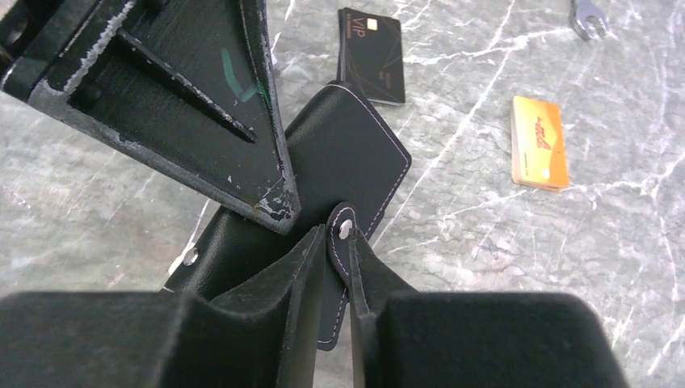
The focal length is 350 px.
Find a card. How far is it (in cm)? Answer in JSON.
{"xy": [369, 58], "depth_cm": 30.2}
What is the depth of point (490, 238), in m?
0.301
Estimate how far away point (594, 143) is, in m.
0.366
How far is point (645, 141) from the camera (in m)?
0.389
